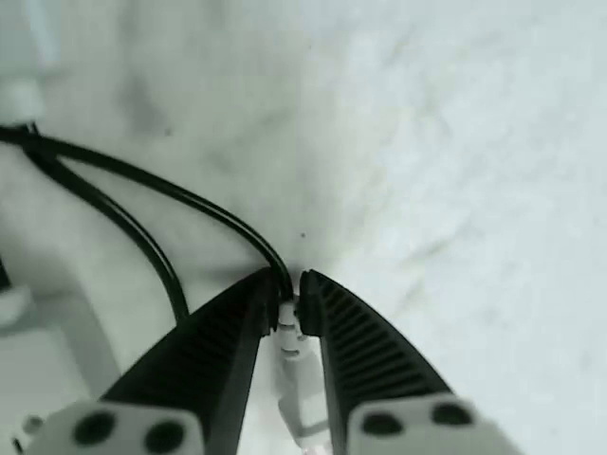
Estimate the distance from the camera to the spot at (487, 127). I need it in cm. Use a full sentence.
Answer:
The camera sees the spot at (487, 127) at a depth of 11.8 centimeters.
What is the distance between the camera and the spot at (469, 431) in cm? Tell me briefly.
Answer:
The camera depth at the spot at (469, 431) is 7.3 centimeters.
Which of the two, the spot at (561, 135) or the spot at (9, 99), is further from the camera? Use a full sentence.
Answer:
As for the spot at (561, 135) and the spot at (9, 99), the farther away is the spot at (561, 135).
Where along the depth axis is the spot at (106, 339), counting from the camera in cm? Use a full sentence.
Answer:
The distance between the lens and the spot at (106, 339) is 11.8 centimeters.
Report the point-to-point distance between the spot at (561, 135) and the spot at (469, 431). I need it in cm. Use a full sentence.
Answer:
As the crow flies, the spot at (561, 135) to the spot at (469, 431) is 8.9 centimeters.
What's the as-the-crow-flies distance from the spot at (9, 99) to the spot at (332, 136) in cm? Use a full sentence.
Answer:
The spot at (332, 136) lies at a distance from the spot at (9, 99) of about 7.6 centimeters.
